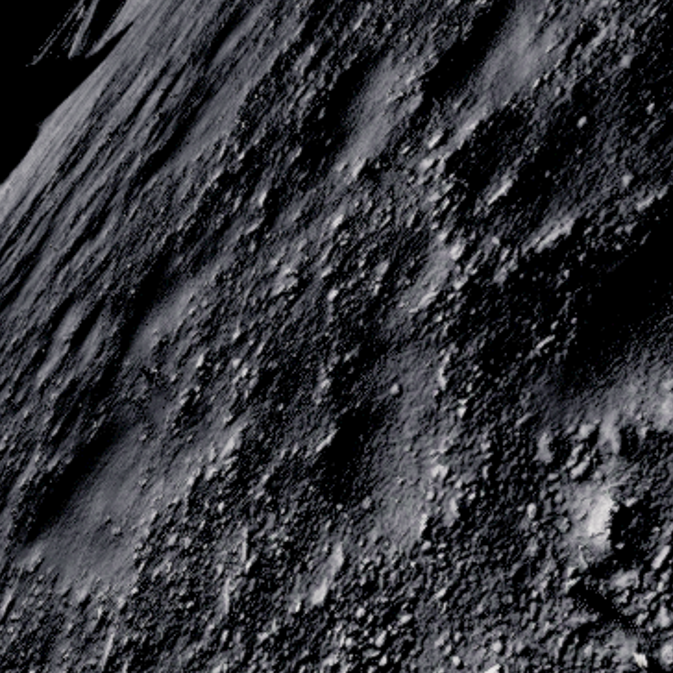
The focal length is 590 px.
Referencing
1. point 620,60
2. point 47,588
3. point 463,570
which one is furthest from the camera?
point 47,588

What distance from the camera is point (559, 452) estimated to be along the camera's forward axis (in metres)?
1.96

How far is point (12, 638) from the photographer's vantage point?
3.63 meters

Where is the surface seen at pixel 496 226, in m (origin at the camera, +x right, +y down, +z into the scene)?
(0.65, -0.45, 2.68)

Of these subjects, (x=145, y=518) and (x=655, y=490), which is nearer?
(x=655, y=490)

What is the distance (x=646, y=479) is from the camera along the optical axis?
5.80 feet

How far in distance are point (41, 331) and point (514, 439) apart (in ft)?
20.3

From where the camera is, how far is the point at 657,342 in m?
1.97

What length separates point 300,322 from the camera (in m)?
3.27

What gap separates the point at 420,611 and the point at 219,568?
44.2 inches

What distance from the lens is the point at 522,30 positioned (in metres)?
3.30

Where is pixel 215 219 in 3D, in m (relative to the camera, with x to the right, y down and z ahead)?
(-1.00, -0.93, 4.80)

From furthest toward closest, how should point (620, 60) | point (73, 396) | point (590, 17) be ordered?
point (73, 396), point (590, 17), point (620, 60)

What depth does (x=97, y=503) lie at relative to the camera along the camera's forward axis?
148 inches

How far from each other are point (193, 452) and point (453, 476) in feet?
5.64

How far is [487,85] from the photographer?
10.7 feet

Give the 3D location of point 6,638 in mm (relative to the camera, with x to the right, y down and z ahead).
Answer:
(-2313, 2122, 3683)

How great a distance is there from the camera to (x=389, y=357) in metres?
2.68

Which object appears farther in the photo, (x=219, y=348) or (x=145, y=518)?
(x=219, y=348)

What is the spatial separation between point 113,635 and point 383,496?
1.82 m

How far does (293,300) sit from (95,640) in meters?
2.23

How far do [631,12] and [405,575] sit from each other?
2.52 meters

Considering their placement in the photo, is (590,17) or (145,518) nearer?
(590,17)
